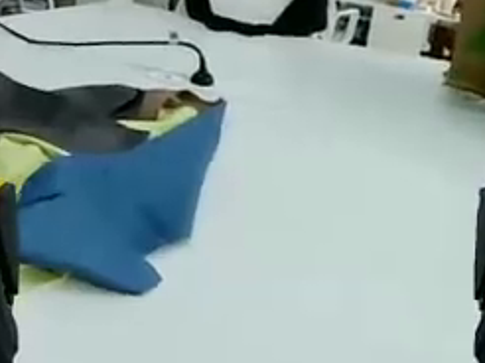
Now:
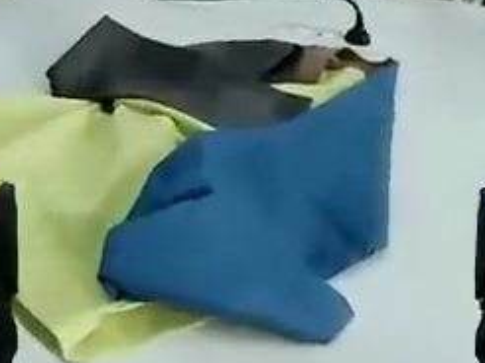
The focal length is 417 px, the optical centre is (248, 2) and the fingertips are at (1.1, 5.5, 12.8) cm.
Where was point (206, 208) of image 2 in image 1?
[58, 205]
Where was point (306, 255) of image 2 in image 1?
[130, 239]
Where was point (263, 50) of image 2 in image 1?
[113, 93]
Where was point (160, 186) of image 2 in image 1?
[29, 192]
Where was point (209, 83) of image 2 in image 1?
[69, 121]
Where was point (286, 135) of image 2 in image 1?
[126, 159]
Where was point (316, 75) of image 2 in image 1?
[155, 113]
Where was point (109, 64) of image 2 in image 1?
out of view
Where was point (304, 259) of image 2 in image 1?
[128, 242]
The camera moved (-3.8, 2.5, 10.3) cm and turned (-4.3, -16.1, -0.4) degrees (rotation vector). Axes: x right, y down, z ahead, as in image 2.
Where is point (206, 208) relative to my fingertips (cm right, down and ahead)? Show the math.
Same point in image 1: (58, 205)
Lens distortion: too large to triangulate
Estimated depth ≈ 16.8 cm
Right of the camera ≈ -1.9 cm
Down from the camera ≈ 9.1 cm
From the fingertips = (right, down, depth) − fingertips = (-1.9, 9.1, 16.8) − (1.1, 5.5, 12.8) = (-3.0, 3.6, 4.0) cm
Would closing now pinch that exact spot? no
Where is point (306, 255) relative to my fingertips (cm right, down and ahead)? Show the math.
Same point in image 1: (130, 239)
Lens distortion: too large to triangulate
Estimated depth ≈ 17.2 cm
Right of the camera ≈ 2.8 cm
Down from the camera ≈ 12.1 cm
From the fingertips = (right, down, depth) − fingertips = (2.8, 12.1, 17.2) − (1.1, 5.5, 12.8) = (1.7, 6.6, 4.4) cm
Would closing now pinch that exact spot? no
